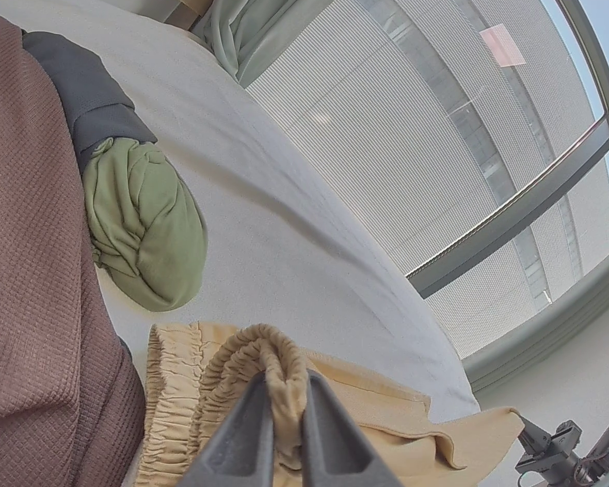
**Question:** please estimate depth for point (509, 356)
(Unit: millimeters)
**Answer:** 1413 millimeters

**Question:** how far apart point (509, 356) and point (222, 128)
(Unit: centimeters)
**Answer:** 199.2 centimeters

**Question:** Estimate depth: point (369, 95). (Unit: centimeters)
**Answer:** 103.8 centimeters

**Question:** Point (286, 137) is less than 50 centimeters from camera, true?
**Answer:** No

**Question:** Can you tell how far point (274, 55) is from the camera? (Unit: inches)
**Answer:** 35.0 inches

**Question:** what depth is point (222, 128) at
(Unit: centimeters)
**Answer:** 44.1 centimeters

